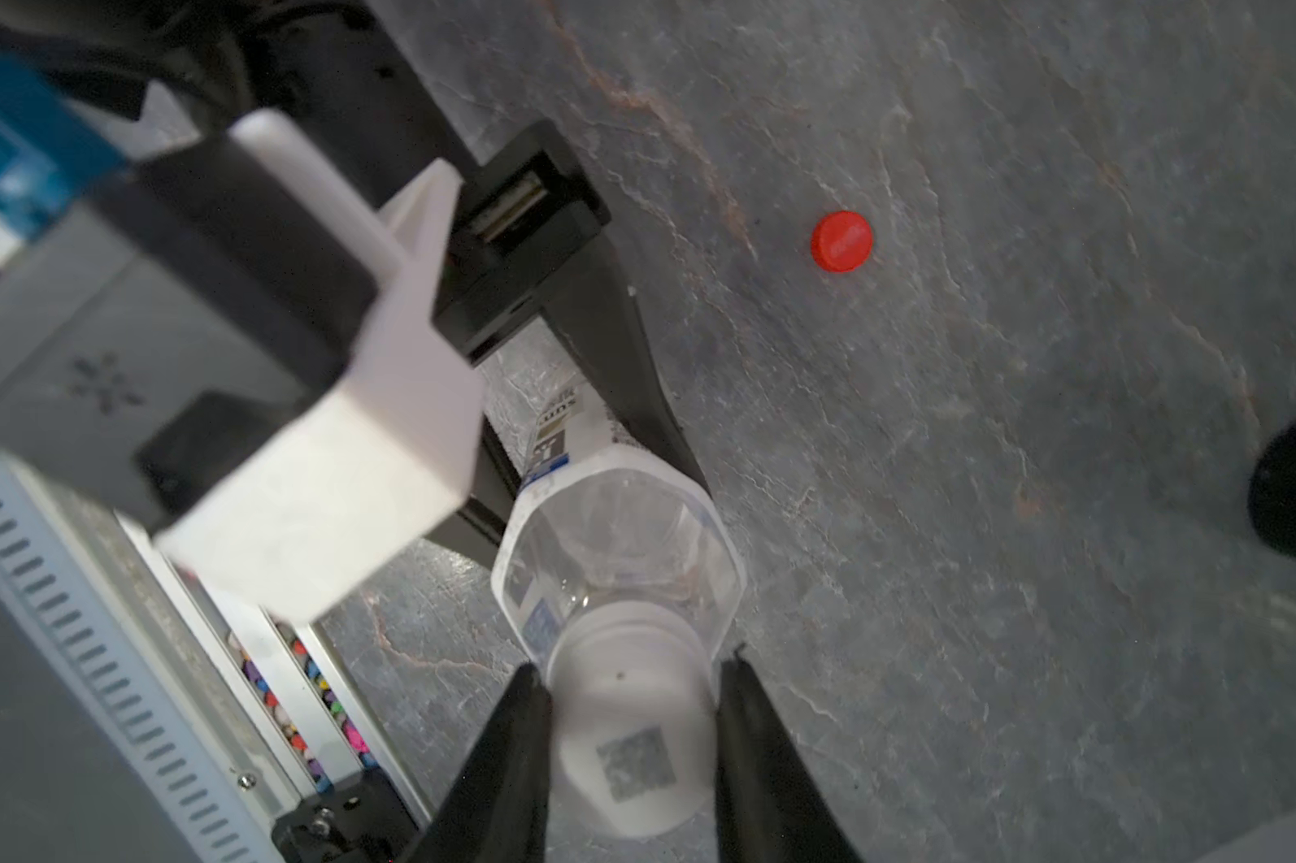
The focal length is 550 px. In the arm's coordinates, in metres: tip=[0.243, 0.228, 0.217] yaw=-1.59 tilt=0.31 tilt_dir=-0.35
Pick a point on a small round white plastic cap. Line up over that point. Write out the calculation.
Small round white plastic cap: at (633, 739)
Spot straight below the gripper: (628, 700)
Offset right in the image: about 0.000 m
Offset up in the image: about 0.000 m
Image right, in the arm's axes = (cos(yaw), sin(yaw)) = (cos(-1.59), sin(-1.59)) = (-0.019, -1.000)
Image up, in the arm's axes = (-sin(yaw), cos(yaw)) = (1.000, -0.019)
Move = offset right * image right + offset up * image up = 0.000 * (-0.019, -1.000) + 0.000 * (1.000, -0.019) = (0.000, 0.000) m
Target = tip + move = (0.243, 0.228) + (0.000, 0.000) = (0.243, 0.228) m
Distance to move = sqrt(0.000^2 + 0.000^2) = 0.000 m
Lined up before moving (within 0.02 m)? 0.000 < 0.02, so yes
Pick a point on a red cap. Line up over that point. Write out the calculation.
Red cap: at (845, 237)
Spot straight below the gripper: (628, 700)
Offset right in the image: about 0.132 m
Offset up in the image: about 0.091 m
Image right, in the arm's axes = (cos(yaw), sin(yaw)) = (cos(-1.59), sin(-1.59)) = (-0.019, -1.000)
Image up, in the arm's axes = (-sin(yaw), cos(yaw)) = (1.000, -0.019)
Move = offset right * image right + offset up * image up = 0.132 * (-0.019, -1.000) + 0.091 * (1.000, -0.019) = (0.088, -0.134) m
Target = tip + move = (0.243, 0.228) + (0.088, -0.134) = (0.331, 0.094) m
Distance to move = sqrt(0.088^2 + (-0.134)^2) = 0.160 m
Lined up before moving (within 0.02 m)? 0.160 >= 0.02, so no
